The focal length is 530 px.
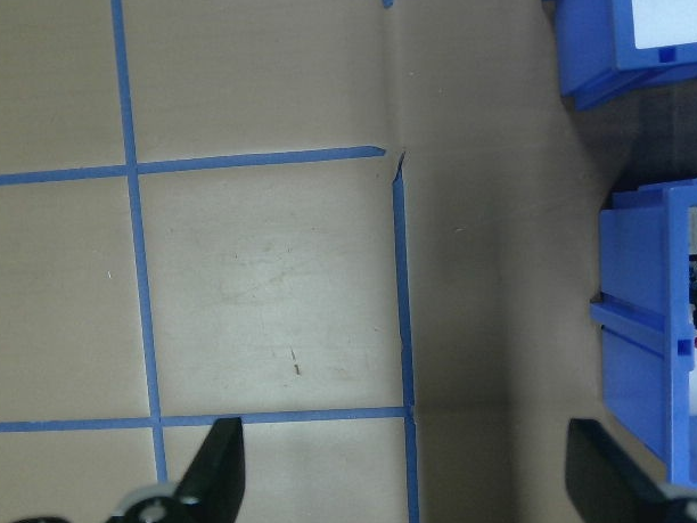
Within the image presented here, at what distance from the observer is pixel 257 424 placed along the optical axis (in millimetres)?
498

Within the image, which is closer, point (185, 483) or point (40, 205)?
point (185, 483)

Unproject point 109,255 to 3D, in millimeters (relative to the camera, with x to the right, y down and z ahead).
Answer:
(-223, -5, 493)

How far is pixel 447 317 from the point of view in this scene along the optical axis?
1.561 ft

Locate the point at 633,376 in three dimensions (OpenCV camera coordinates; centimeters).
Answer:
(22.0, 8.9, 40.4)

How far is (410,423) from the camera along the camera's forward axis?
48.7 centimetres

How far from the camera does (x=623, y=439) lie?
47.4cm

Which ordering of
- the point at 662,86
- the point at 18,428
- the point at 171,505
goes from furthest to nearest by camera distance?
1. the point at 18,428
2. the point at 662,86
3. the point at 171,505

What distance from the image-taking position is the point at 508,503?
488 millimetres

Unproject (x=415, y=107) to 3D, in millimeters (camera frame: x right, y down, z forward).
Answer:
(58, -135, 461)

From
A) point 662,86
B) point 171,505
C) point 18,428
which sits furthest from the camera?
point 18,428

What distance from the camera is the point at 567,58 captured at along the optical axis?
16.74 inches

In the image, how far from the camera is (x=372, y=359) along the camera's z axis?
48.5 cm

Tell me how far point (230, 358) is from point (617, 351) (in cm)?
33.8

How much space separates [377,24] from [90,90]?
0.871ft

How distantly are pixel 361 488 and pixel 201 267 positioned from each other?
0.256 m

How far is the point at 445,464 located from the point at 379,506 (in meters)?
0.075

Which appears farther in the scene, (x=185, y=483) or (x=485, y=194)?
(x=485, y=194)

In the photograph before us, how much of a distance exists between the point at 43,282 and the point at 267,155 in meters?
0.245

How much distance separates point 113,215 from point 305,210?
0.180 meters

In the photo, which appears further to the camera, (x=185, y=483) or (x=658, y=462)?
(x=658, y=462)

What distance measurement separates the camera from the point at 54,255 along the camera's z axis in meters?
0.497

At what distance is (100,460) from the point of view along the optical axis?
0.513 metres
